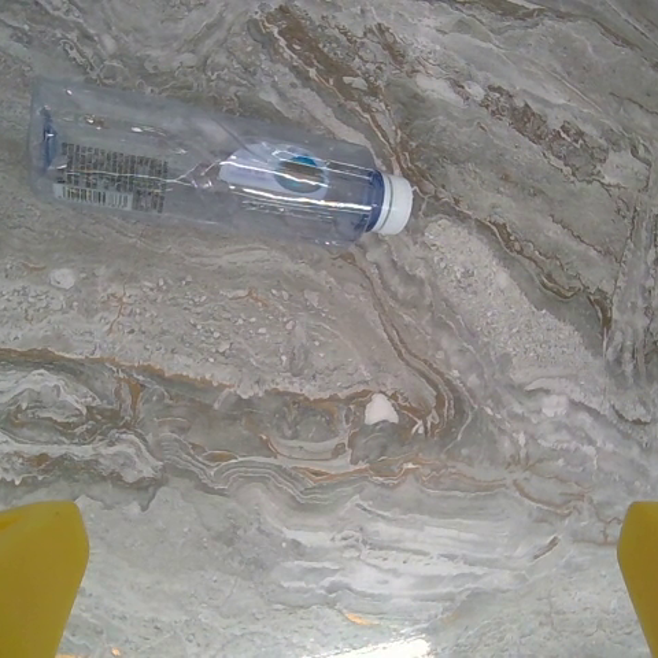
the bottle longest visible dimension - 17.9 centimeters
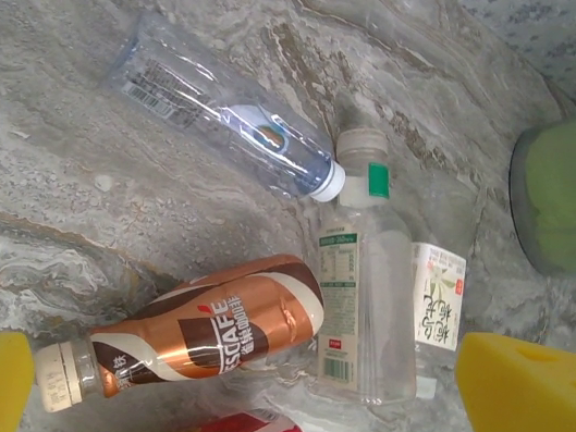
the blue-labelled bottle longest visible dimension - 17.7 centimeters
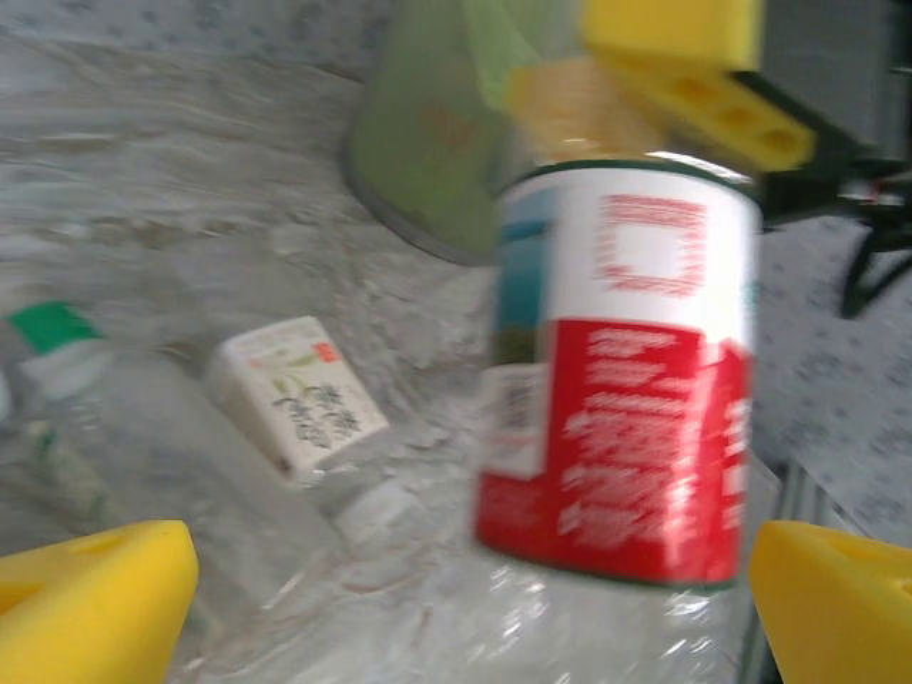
the red-and-white label longest visible dimension - 8.6 centimeters
